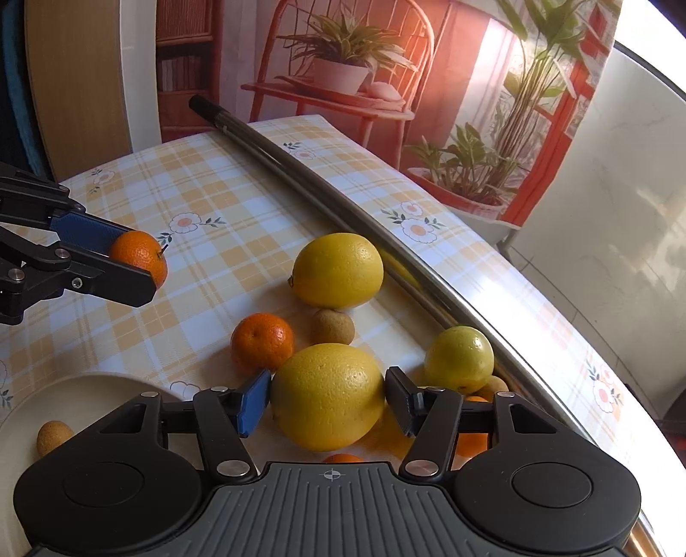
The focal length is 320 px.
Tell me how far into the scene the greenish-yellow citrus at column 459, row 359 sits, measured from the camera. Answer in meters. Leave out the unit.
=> 0.182
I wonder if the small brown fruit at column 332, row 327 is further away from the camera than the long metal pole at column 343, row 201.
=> nope
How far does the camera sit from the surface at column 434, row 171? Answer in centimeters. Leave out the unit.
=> 85.6
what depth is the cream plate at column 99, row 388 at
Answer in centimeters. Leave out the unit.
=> 14.7
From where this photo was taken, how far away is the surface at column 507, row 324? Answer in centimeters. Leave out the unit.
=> 26.0
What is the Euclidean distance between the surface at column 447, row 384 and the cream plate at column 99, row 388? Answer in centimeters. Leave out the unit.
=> 21.1
